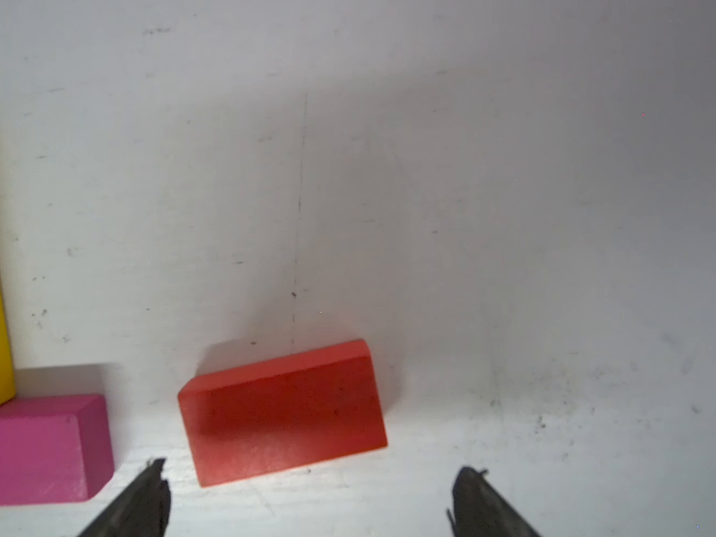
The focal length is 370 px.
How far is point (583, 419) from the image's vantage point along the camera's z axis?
0.458 feet

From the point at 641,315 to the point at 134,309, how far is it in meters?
0.171

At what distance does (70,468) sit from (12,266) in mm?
65

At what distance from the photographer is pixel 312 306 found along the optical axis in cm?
12.2

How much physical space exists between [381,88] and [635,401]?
5.17 inches

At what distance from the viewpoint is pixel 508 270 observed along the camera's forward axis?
0.131m

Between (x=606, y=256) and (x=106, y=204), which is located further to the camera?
(x=606, y=256)

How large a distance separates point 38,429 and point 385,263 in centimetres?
12.1

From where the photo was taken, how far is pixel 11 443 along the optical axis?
0.318 feet

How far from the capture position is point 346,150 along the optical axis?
0.393 ft

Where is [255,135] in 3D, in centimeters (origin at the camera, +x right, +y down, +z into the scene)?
(-3.4, -4.0, 11.5)

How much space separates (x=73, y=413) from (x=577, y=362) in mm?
166

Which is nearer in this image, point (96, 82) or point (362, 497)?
point (96, 82)

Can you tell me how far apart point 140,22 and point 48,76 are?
0.034 meters

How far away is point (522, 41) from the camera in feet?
0.416

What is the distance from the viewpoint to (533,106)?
128mm

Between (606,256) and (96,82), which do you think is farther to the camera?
(606,256)

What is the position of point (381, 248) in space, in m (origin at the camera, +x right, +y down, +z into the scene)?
(0.007, -0.006, 0.124)

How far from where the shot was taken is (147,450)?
4.57 inches

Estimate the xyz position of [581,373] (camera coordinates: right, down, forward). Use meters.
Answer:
(0.075, 0.034, 0.138)

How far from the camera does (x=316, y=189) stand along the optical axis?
119 millimetres
